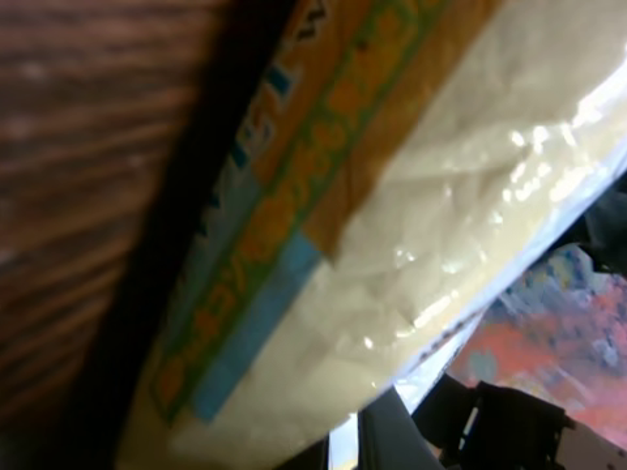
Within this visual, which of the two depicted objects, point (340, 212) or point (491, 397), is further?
point (491, 397)

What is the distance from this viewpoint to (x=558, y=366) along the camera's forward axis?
1061mm

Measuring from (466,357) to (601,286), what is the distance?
14.96 inches

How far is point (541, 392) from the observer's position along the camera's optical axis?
3.661ft

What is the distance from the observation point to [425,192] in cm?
4.9

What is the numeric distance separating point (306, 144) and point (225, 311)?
0.026m

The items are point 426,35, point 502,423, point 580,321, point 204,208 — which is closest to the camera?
point 426,35

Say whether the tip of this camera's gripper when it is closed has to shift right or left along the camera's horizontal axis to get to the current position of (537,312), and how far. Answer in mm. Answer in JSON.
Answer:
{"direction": "right", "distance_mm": 556}

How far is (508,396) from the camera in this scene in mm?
365

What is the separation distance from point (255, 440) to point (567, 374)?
1.237 m

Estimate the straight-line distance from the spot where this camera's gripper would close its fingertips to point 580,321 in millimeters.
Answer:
1101

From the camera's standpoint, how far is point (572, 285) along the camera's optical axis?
0.951 meters

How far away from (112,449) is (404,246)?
6.7 centimetres

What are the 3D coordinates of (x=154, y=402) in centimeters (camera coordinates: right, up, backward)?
(-2.5, -2.6, -6.7)

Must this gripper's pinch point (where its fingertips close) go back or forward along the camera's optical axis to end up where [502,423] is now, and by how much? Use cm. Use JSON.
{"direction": "forward", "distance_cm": 25.1}

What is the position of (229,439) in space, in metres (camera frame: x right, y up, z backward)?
(-0.013, -0.031, -0.065)

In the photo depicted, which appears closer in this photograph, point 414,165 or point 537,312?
point 414,165

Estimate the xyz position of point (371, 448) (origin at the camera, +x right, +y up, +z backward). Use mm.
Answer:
(9, -31, -61)

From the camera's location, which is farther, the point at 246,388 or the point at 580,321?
the point at 580,321

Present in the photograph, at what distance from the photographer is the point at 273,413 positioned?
0.062 meters

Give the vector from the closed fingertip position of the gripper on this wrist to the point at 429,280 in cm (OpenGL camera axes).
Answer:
(1.1, 2.8, 4.0)

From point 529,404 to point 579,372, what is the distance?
2.825 feet

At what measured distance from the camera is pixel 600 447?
0.329 m

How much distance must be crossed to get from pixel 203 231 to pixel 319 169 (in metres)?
0.021

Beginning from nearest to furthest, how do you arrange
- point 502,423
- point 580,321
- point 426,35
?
point 426,35, point 502,423, point 580,321

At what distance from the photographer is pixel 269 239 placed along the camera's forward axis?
5.5 cm

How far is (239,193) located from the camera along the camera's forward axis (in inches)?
2.21
